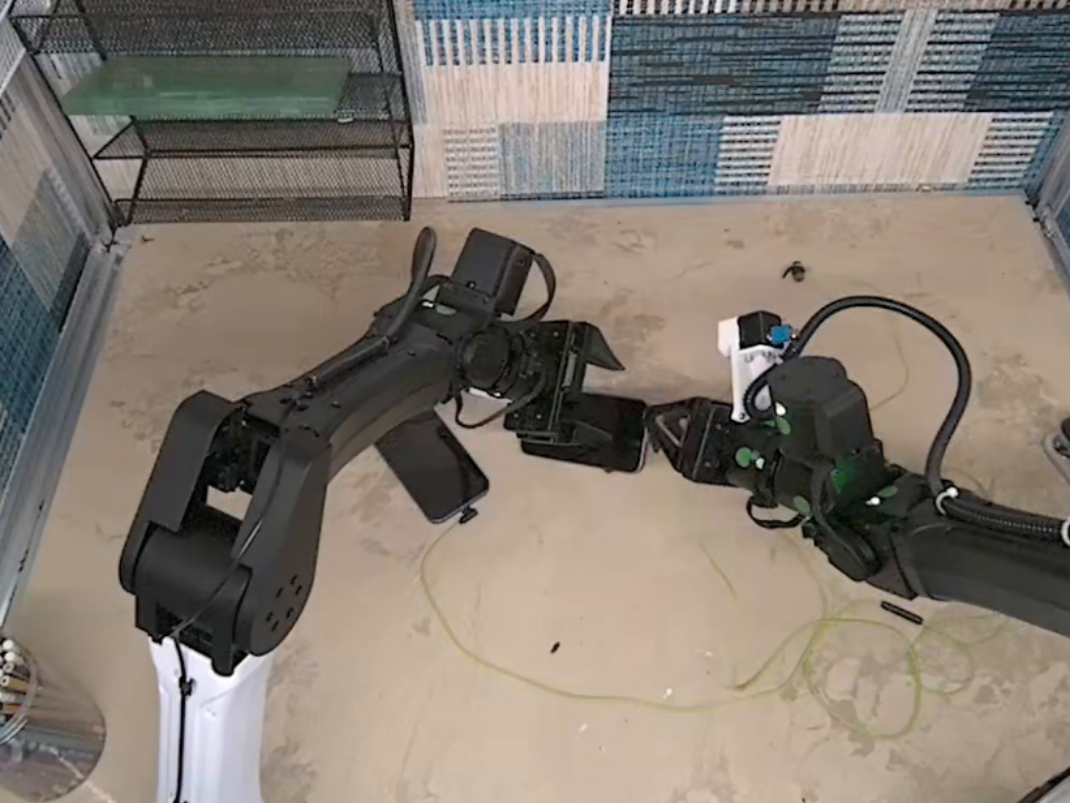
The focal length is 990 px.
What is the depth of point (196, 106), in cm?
97.4
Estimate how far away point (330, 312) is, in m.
1.14
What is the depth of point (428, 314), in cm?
74.1
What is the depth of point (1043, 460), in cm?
100.3
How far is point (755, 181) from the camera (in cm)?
126.5
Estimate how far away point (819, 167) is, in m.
1.25
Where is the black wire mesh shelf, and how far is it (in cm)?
(231, 69), 109.3 cm
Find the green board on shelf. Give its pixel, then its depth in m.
(111, 90), 1.041 m
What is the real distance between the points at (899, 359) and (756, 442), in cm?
38.6
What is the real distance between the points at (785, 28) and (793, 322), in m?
0.42
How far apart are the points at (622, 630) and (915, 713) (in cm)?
25.9
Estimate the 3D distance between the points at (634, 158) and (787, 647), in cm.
60.3
